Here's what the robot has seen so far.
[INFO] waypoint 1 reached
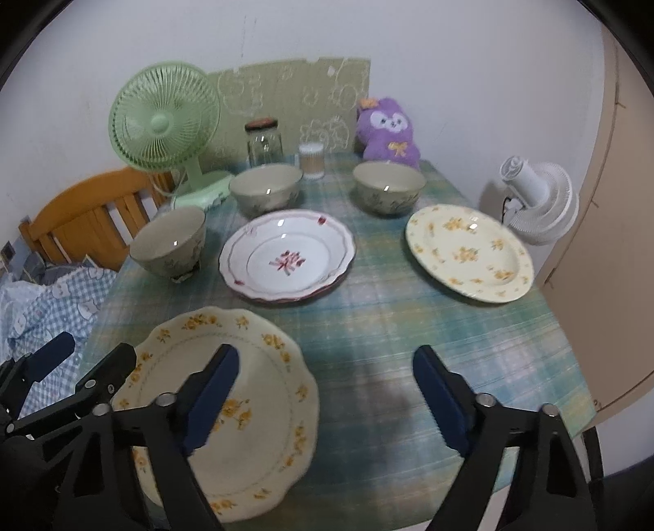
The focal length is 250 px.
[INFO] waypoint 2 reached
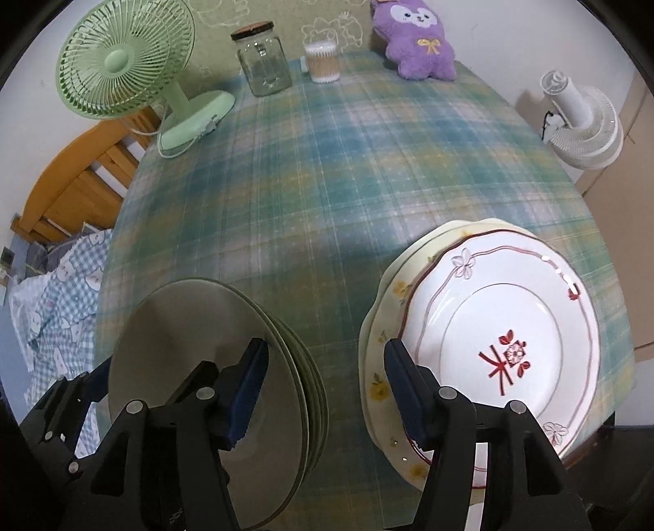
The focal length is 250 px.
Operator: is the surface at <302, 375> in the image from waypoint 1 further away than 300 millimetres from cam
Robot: No.
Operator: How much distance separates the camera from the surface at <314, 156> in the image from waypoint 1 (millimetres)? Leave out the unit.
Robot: 485
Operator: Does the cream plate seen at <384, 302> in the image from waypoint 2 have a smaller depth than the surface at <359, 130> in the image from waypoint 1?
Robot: Yes.
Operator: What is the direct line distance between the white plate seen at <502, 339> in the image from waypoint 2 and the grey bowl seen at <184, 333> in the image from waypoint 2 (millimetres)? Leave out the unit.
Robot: 213
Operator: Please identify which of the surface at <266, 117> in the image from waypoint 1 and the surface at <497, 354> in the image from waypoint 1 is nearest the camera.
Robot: surface at <497, 354> in the image from waypoint 1
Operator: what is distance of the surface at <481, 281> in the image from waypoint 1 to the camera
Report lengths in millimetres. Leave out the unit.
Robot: 298
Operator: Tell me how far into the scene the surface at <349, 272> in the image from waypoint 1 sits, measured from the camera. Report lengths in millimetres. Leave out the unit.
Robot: 328
